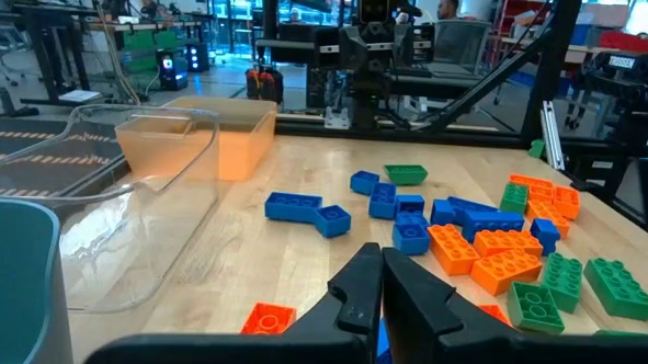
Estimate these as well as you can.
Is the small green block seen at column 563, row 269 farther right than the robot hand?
Yes
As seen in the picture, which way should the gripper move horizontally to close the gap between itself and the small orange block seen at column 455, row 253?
right
